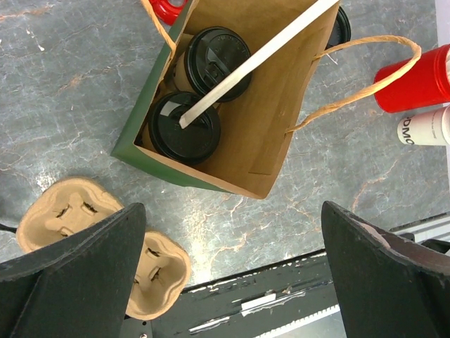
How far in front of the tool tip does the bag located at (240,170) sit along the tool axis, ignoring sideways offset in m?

0.109 meters.

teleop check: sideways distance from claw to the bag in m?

0.007 meters to the right.

